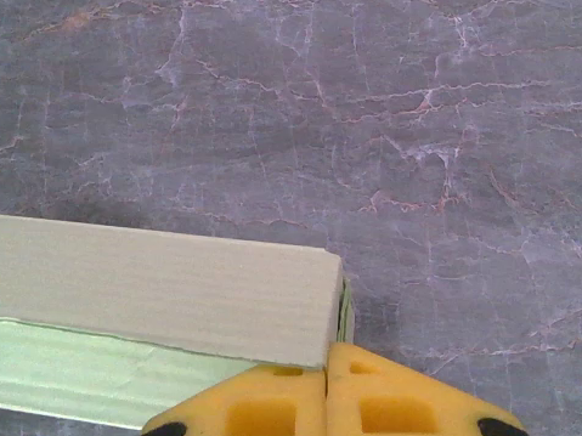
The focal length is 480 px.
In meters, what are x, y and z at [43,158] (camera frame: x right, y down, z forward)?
(-0.126, -0.031, 0.249)

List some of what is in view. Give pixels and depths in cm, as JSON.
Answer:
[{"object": "paper box", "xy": [140, 289], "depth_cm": 10.1}]

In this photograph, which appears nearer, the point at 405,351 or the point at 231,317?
the point at 231,317

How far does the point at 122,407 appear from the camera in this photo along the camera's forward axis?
0.116 meters

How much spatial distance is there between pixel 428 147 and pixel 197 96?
0.389 ft

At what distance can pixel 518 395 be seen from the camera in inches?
7.55

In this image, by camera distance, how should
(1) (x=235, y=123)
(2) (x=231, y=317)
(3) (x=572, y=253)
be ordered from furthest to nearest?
1. (1) (x=235, y=123)
2. (3) (x=572, y=253)
3. (2) (x=231, y=317)

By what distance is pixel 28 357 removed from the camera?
11.1 cm

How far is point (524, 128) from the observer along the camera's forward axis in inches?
8.41

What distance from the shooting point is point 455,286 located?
20.4 centimetres

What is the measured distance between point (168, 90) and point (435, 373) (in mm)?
187

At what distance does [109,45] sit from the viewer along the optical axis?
25.8 cm

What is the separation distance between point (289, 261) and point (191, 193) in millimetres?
136

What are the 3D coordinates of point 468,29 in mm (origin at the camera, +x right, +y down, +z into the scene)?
(90, -95, 228)

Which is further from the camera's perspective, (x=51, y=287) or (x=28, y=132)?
(x=28, y=132)

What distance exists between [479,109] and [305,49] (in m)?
0.092

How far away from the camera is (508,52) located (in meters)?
0.222

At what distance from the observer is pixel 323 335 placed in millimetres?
89
